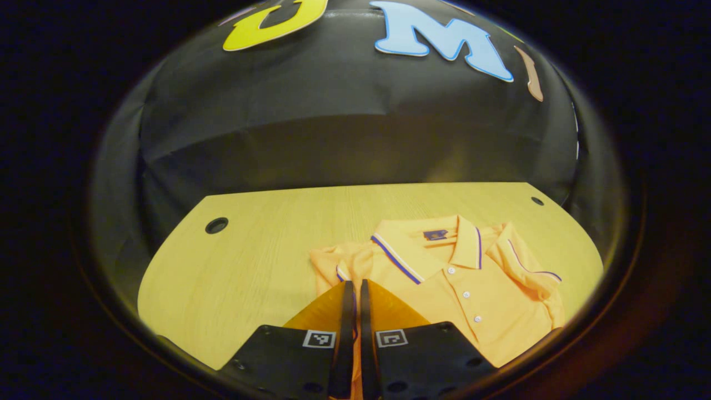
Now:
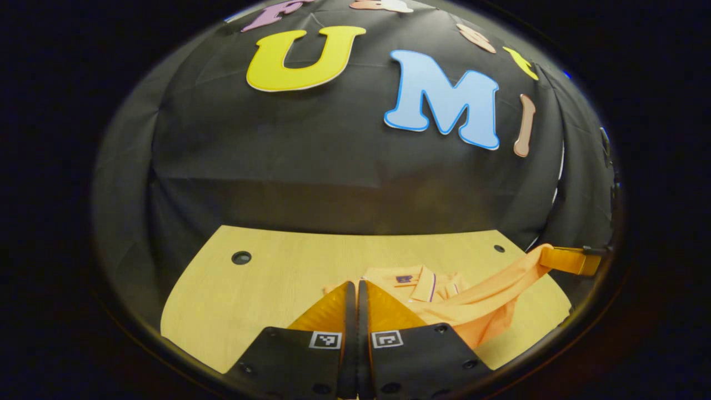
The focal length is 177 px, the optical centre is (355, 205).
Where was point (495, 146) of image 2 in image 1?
[510, 79]
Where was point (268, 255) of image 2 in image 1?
[249, 218]
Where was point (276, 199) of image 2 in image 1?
[258, 150]
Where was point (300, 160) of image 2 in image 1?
[281, 99]
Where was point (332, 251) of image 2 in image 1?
[331, 205]
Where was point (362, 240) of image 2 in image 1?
[371, 190]
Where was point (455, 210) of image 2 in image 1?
[482, 152]
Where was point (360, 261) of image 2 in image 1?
[370, 215]
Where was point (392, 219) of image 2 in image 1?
[407, 161]
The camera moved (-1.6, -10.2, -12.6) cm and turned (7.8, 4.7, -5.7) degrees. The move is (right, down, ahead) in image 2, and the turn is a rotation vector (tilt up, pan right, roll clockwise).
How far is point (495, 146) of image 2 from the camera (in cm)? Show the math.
Match in image 1: (510, 79)
Lens distortion: too large to triangulate
Estimated depth: about 43.7 cm
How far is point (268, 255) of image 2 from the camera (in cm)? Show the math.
Match in image 1: (249, 218)
Lens distortion: too large to triangulate
Estimated depth: about 41.8 cm
